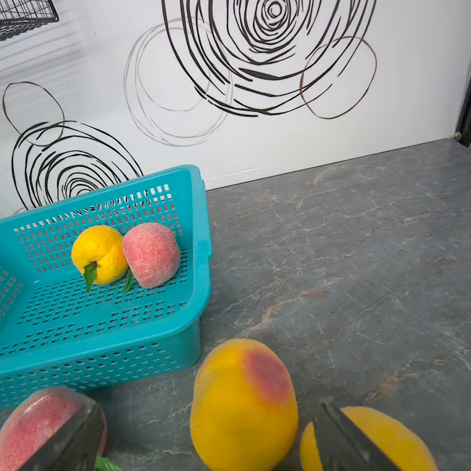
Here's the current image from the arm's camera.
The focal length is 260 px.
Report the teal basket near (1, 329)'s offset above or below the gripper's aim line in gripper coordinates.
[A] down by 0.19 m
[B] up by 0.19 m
A
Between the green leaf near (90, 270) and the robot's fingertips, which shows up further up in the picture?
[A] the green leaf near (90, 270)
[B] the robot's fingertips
A
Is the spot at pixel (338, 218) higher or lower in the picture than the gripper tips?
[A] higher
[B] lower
A
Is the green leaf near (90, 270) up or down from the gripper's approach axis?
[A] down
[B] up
A
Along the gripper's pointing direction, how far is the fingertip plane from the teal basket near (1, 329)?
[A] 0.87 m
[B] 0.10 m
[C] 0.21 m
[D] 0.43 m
C
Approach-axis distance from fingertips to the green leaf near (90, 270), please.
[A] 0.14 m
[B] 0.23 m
B
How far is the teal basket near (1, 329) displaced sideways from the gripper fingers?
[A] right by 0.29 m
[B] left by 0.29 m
B
